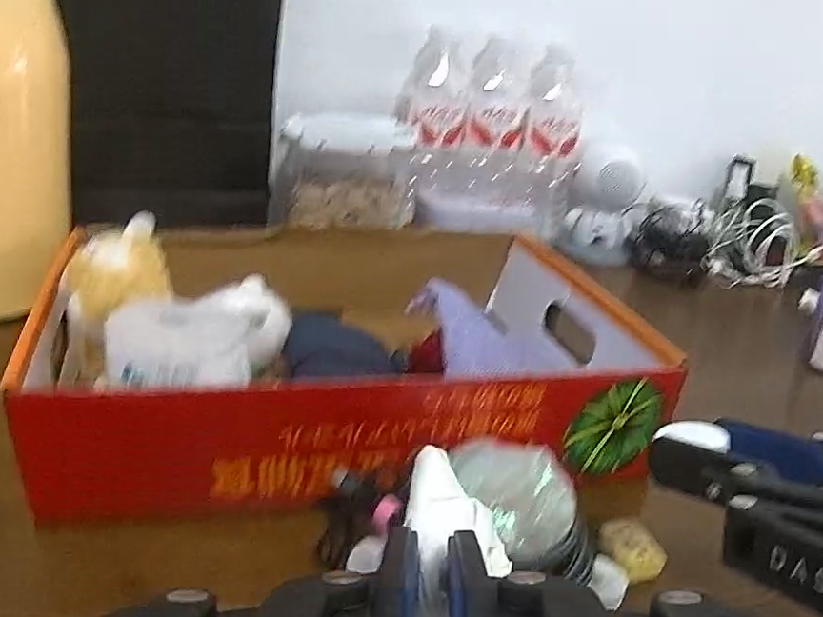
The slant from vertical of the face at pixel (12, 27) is 16 degrees.
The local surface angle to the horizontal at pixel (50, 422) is 87 degrees.
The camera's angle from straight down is 68 degrees.
